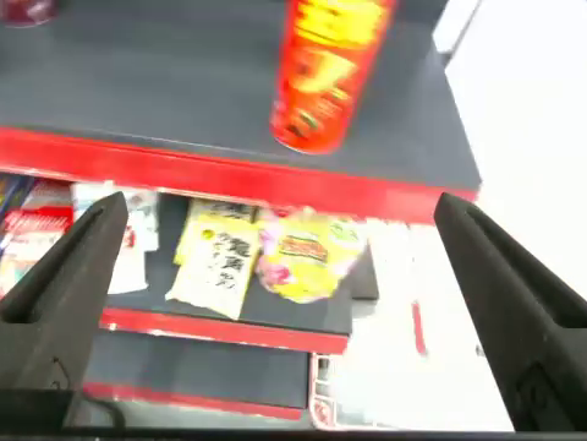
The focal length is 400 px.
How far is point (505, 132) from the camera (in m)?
1.906
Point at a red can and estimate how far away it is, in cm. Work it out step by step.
Location: (329, 67)
Opposite edges: (280, 64), (366, 79)
Apparent size = √((366 − 280)² + (79 − 64)²) = 87 px
True size ≈ 6.7 cm
Depth = focal length × true size ÷ apparent size = 400 × 6.7 ÷ 87 = 30.8 cm
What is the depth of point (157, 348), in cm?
105.5
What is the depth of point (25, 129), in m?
0.356
